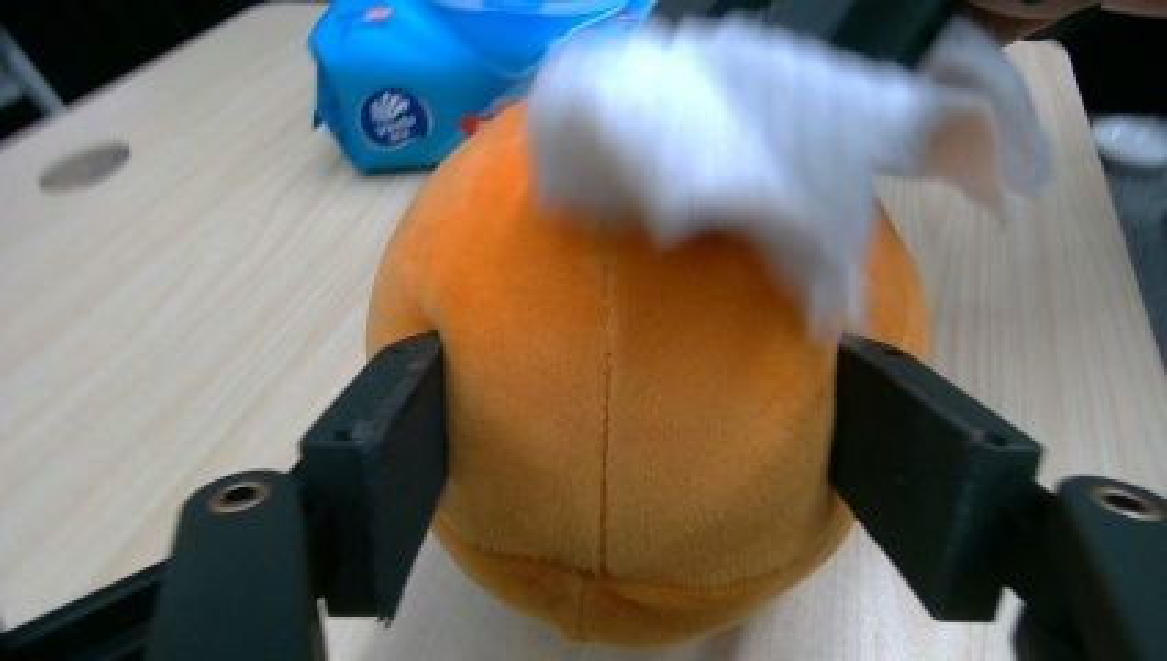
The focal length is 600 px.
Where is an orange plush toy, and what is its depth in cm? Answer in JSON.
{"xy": [642, 508], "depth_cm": 8.2}
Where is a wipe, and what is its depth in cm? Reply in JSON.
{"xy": [703, 163], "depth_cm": 7.9}
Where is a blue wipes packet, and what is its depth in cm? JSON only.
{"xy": [427, 61], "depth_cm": 26.6}
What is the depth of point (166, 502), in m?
0.192
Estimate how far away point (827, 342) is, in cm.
8.7
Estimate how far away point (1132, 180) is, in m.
1.252
